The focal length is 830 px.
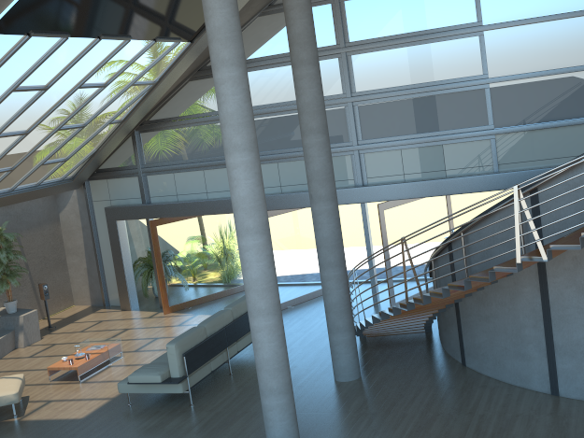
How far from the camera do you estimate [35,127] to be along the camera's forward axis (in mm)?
13642

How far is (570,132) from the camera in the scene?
13.9 meters

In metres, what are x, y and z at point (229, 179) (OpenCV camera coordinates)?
(-0.69, -0.43, 9.14)

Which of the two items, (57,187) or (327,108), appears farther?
(57,187)

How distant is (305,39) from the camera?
431 inches

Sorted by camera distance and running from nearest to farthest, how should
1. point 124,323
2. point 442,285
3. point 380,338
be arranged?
point 442,285 < point 380,338 < point 124,323

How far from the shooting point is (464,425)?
953cm

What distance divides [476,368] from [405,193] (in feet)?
13.9

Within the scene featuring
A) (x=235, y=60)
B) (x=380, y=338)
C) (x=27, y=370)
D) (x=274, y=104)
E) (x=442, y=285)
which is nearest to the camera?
(x=235, y=60)

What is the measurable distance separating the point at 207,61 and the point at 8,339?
6519 millimetres

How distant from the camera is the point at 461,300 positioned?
436 inches

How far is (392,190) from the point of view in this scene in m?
14.7

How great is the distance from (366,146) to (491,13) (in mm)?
3160

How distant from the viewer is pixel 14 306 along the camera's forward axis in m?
16.5

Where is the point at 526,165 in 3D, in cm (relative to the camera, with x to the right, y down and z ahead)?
(405, -92, 1418)

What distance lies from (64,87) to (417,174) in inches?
244

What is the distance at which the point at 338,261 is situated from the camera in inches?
447

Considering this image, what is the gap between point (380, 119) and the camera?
48.7 ft

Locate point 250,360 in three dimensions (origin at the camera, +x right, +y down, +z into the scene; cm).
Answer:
(-65, 224, 1323)

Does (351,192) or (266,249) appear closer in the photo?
(266,249)

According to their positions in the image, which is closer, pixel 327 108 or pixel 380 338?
pixel 380 338

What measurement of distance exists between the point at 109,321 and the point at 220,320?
5.48 m

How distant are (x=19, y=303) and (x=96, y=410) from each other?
664 cm
